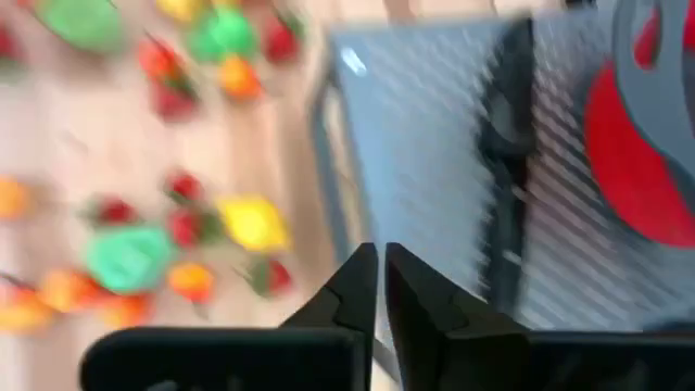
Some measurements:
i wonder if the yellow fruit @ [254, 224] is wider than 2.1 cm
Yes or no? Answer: yes
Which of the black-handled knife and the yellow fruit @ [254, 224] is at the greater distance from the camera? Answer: Seen from the camera, of the black-handled knife and the yellow fruit @ [254, 224] the further one is the yellow fruit.
